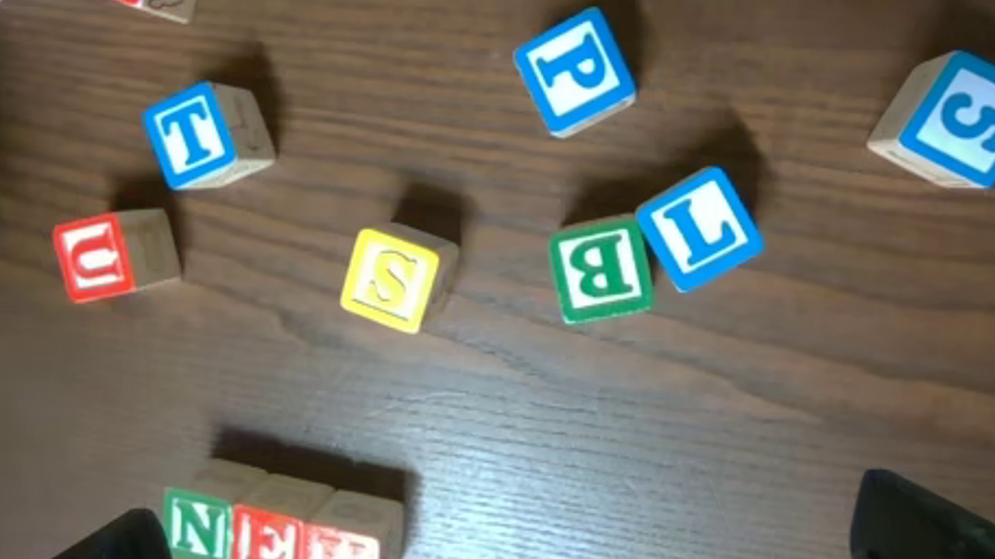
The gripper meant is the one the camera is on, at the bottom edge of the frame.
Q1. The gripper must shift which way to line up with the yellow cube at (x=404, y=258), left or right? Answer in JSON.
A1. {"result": "left"}

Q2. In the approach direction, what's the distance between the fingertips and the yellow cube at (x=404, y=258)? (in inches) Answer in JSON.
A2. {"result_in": 6.0}

